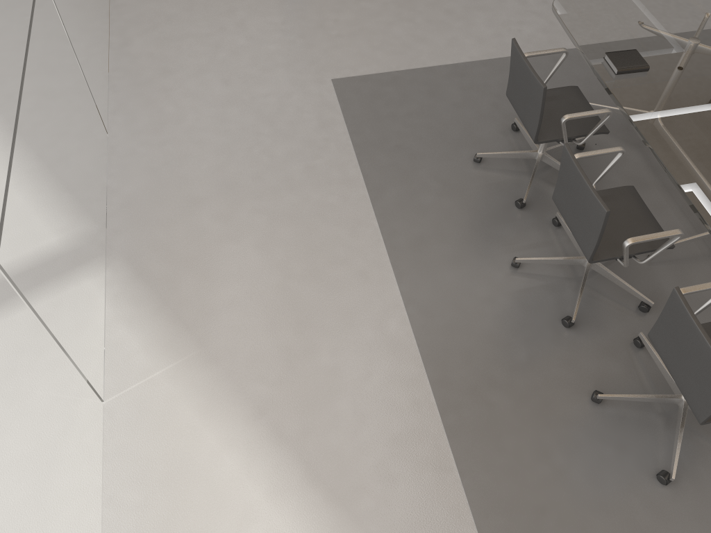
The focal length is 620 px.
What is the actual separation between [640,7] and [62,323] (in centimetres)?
352

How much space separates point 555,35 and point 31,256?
13.1ft

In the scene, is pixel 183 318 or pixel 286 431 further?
pixel 183 318

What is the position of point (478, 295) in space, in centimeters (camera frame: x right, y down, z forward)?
(65, 16, 325)

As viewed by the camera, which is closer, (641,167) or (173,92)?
(641,167)

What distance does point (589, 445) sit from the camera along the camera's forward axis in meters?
2.78

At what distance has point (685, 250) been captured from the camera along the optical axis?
136 inches

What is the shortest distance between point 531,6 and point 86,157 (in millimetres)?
3583

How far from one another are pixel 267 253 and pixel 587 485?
1.95m

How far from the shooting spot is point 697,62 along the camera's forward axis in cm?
330

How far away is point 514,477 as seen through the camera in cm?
269

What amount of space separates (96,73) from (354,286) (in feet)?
7.28

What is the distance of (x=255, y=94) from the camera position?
420cm

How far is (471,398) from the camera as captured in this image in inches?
114

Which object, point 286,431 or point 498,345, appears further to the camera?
point 498,345

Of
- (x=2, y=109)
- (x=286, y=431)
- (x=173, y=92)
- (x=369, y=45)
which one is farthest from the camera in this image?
(x=369, y=45)

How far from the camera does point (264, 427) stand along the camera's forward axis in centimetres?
281

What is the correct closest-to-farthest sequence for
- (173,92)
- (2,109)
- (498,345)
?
(2,109) → (498,345) → (173,92)

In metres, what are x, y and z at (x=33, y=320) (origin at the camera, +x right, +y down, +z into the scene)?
(-1.15, 0.19, 2.19)

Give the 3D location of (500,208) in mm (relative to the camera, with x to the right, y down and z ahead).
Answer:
(854, -341, 3617)

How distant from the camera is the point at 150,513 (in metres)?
2.58

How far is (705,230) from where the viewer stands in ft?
11.6

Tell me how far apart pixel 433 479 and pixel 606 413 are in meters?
0.88
